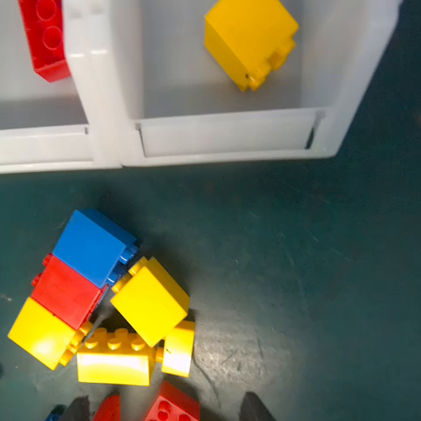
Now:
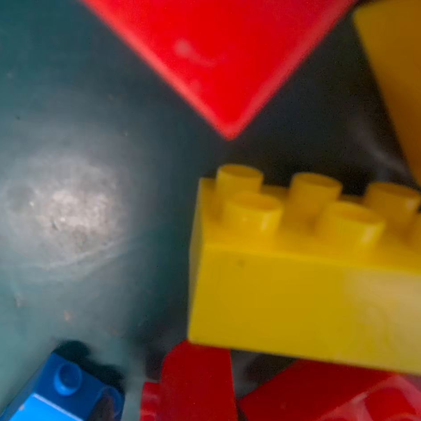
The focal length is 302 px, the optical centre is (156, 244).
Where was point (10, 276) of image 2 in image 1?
[34, 377]
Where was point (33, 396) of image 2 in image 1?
out of view
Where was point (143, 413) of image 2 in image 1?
out of view
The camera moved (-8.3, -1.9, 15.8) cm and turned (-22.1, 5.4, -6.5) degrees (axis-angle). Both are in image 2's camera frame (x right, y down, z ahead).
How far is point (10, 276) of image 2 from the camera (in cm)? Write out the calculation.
Same point in image 1: (34, 377)
Lens distortion: small, but non-square pixels can throw off triangulation
Depth ≈ 9.6 cm
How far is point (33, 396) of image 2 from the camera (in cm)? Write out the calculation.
Same point in image 1: out of view, so can't triangulate
Depth ≈ 9.7 cm
